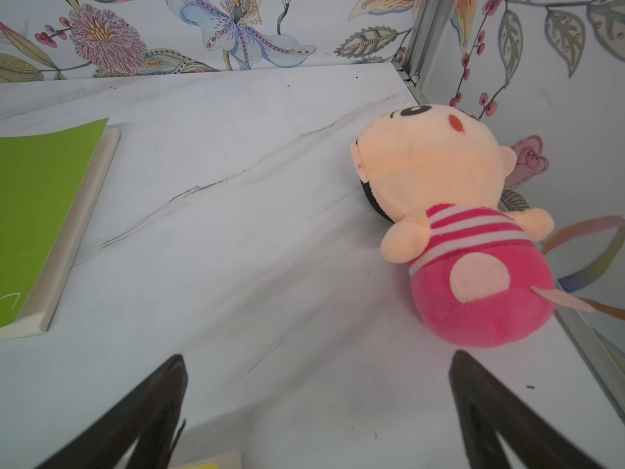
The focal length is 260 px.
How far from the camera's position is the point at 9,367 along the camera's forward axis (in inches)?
7.06

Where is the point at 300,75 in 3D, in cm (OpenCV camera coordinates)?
(-1.8, -22.7, 39.6)

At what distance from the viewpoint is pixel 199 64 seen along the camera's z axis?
0.386 m

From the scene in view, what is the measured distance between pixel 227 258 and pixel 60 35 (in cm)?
37.7

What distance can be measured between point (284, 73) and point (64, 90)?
0.300m

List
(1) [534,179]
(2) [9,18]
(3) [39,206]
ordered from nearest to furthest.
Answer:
(3) [39,206], (1) [534,179], (2) [9,18]

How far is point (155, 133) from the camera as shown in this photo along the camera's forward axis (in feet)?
1.011

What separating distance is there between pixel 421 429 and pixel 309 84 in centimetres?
39.3

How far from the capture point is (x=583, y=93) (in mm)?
231

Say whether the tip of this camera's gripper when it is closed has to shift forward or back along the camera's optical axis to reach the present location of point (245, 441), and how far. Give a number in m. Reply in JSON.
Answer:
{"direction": "forward", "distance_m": 0.066}

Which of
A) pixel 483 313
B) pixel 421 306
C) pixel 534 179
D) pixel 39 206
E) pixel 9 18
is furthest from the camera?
pixel 9 18

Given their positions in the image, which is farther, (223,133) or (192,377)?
(223,133)

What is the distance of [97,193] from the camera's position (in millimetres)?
258

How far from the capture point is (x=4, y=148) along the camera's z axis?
284 millimetres

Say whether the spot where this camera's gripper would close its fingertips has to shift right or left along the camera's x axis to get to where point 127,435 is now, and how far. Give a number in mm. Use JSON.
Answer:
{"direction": "left", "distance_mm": 50}

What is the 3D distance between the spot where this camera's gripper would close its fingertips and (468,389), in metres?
0.050

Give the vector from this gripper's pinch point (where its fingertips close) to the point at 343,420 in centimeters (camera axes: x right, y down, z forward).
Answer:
(1.7, 6.2, 7.3)

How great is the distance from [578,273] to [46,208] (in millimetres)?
503

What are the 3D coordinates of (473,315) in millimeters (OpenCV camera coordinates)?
(94, 44, 154)

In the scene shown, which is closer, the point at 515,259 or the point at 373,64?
the point at 515,259

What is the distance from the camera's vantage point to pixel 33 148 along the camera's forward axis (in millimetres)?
282

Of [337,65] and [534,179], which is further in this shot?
[337,65]

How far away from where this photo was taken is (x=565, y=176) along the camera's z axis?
0.255 metres

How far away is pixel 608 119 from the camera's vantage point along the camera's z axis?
0.713ft

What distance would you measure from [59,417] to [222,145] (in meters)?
0.247

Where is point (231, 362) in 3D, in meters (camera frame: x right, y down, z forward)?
(-0.056, 0.082, 0.185)

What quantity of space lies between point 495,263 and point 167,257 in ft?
0.788
